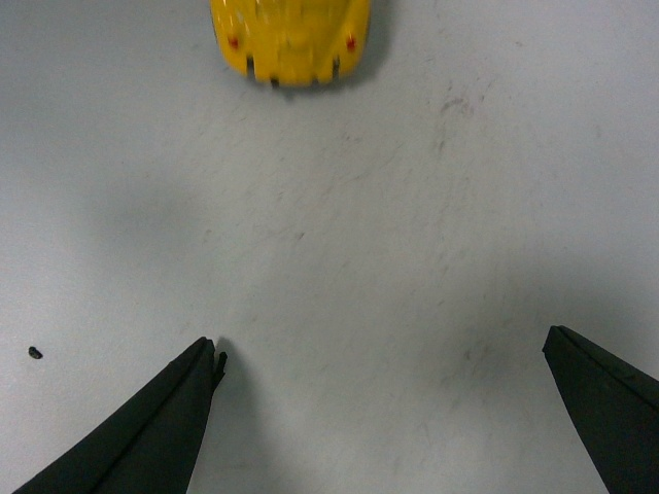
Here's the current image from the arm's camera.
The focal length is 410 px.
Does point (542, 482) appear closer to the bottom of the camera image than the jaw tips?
yes
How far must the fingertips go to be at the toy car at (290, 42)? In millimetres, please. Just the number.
81
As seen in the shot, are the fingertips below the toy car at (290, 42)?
yes
